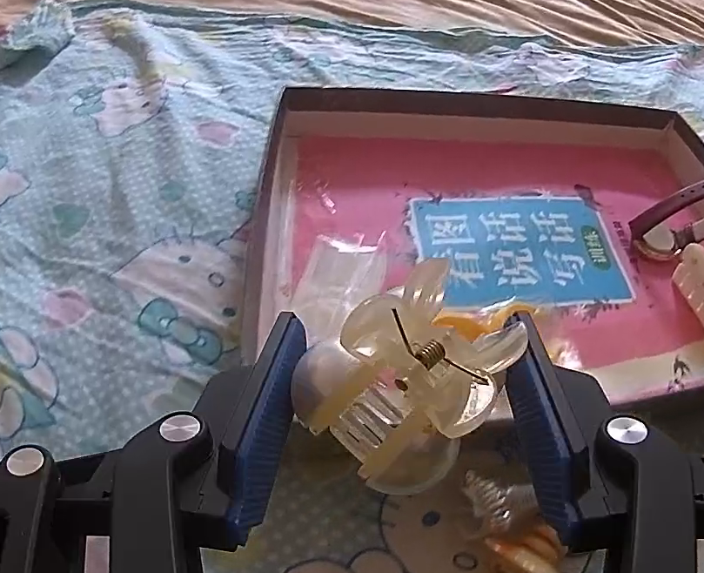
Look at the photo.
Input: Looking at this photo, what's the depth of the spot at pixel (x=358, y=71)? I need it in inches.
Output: 16.4 inches
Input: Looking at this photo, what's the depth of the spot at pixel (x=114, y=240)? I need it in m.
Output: 0.288 meters
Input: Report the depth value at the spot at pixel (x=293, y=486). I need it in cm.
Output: 21.0 centimeters
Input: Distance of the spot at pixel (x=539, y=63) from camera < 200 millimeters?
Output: No
